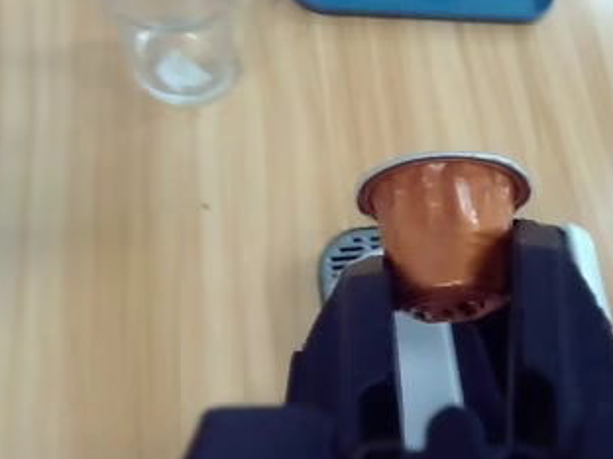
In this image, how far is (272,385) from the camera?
0.376 metres

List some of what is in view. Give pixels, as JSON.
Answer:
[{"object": "glass", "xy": [171, 14]}, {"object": "copper coffee capsule", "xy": [443, 216]}]

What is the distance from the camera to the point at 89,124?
0.432 meters

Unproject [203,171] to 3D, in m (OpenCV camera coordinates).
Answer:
(-0.067, -0.038, 0.425)

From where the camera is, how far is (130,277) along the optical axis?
0.396 m

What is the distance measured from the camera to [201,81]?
16.99 inches

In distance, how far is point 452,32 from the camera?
0.484 metres

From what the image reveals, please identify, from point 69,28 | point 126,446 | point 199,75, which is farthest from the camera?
point 69,28

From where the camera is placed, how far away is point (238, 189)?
1.385 ft

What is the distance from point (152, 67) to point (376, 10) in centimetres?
17.5

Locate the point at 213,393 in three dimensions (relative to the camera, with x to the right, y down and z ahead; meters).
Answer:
(-0.056, 0.100, 0.373)

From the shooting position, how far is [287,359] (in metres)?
0.381

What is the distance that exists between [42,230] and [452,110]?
29.2cm

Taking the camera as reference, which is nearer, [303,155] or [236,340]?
[236,340]

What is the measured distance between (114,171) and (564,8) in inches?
15.54

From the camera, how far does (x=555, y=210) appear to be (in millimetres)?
430

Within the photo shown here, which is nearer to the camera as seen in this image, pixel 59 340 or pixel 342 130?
pixel 59 340

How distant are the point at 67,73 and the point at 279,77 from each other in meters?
0.137
